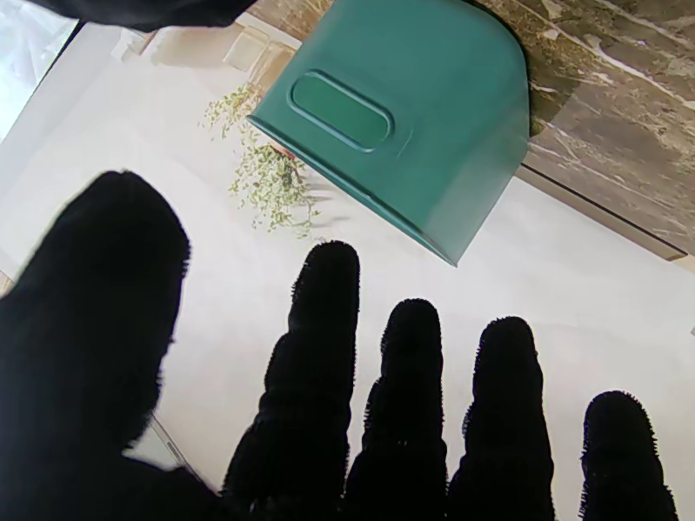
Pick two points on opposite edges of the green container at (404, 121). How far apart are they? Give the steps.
True size ≈ 14.9 cm
Edges: (349, 195), (481, 6)
Size in the image = √((481 − 349)² + (195 − 6)²) = 231 px
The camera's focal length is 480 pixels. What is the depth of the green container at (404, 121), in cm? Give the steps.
Distance = focal length × true size ÷ size in the image = 480 × 14.9 ÷ 231 = 31.0 cm
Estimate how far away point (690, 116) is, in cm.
27.5
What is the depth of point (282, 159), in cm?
77.9
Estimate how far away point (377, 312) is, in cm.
68.4
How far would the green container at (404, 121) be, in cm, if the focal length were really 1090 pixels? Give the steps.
Distance = focal length × true size ÷ size in the image = 1090 × 14.9 ÷ 231 = 70.3 cm
